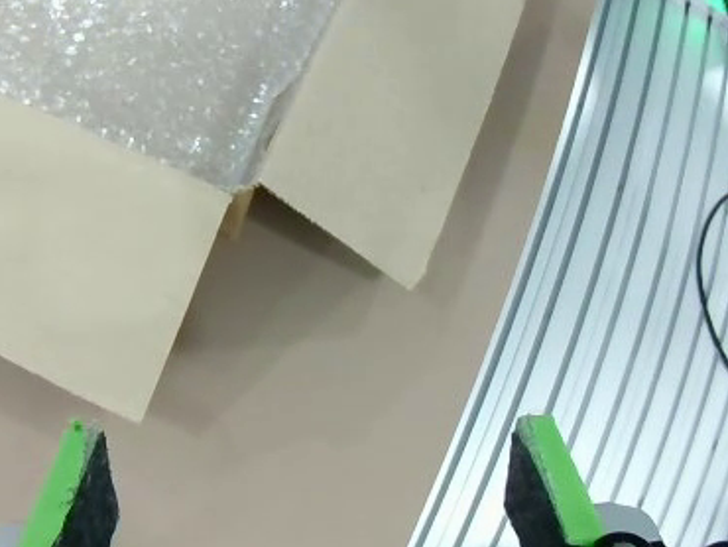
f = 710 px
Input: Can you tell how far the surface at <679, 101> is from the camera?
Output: The surface at <679, 101> sits 64.9 centimeters from the camera.
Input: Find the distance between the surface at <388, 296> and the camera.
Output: The surface at <388, 296> is at a depth of 41.1 centimeters.
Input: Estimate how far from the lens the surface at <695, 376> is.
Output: The surface at <695, 376> has a depth from the camera of 60.8 centimeters.
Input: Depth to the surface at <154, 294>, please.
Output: From where the picture was taken, the surface at <154, 294> is about 31.7 centimeters away.
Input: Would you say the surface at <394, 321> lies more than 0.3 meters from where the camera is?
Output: Yes.
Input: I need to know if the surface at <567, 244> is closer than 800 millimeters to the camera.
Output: Yes.
